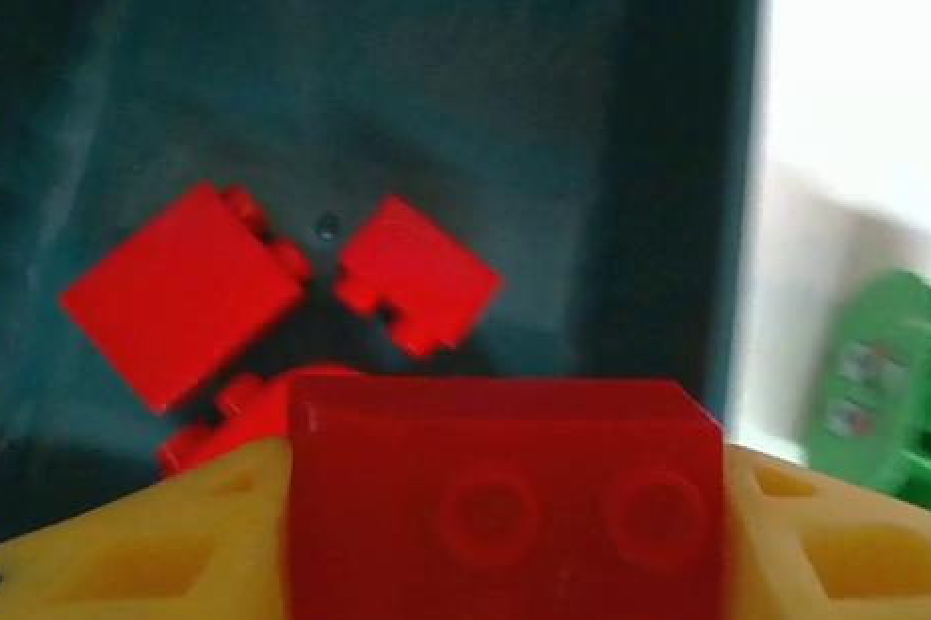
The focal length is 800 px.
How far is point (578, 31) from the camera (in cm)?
22.7
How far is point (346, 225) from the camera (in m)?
0.21
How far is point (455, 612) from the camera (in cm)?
7.2
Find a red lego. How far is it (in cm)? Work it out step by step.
Position in the image: (491, 528)
Edge pixels: (287, 527), (723, 527)
Apparent size = 723 − 287 = 436 px
Actual size ≈ 4.0 cm
Depth = focal length × actual size ÷ apparent size = 800 × 4.0 ÷ 436 = 7.3 cm
